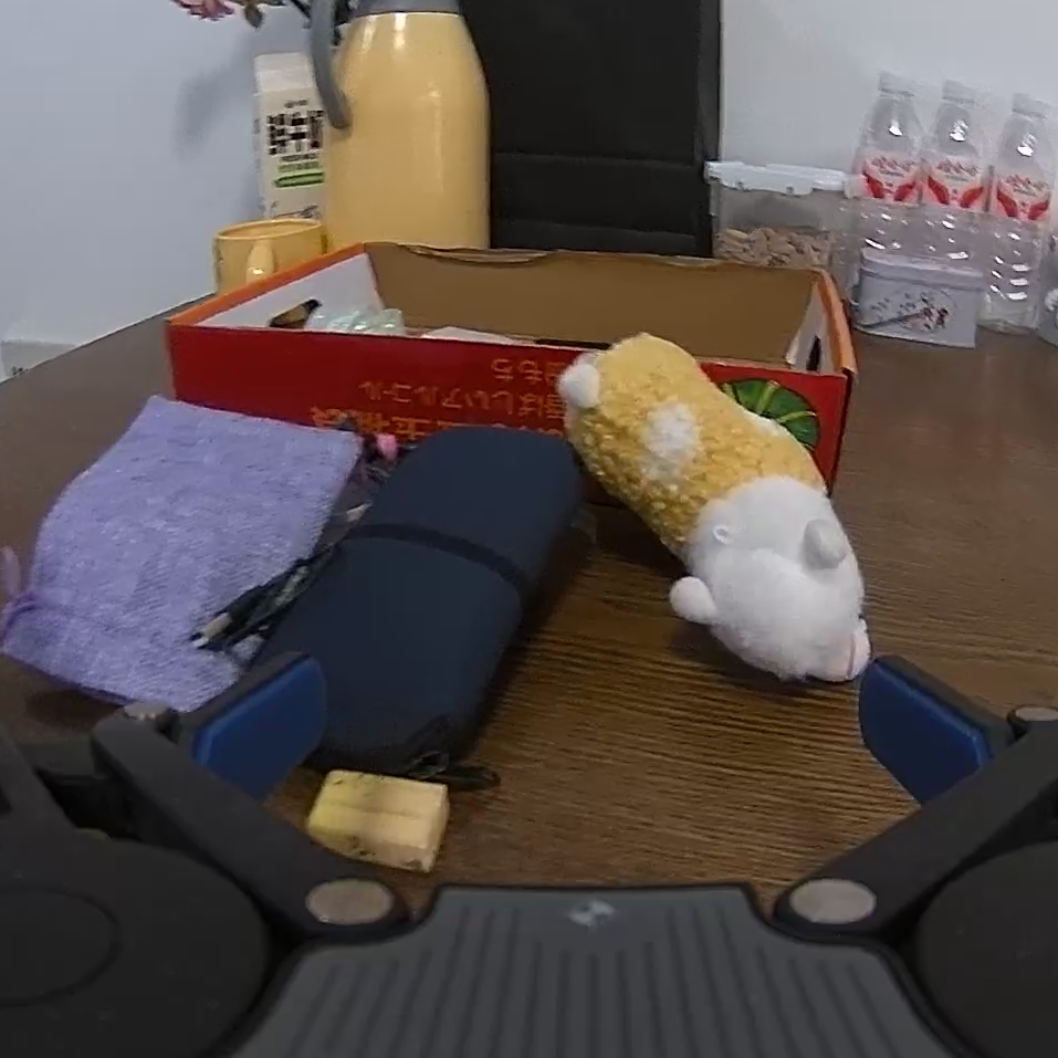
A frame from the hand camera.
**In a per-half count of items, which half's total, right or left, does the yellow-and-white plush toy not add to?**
left

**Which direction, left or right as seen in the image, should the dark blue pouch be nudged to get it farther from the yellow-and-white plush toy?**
left

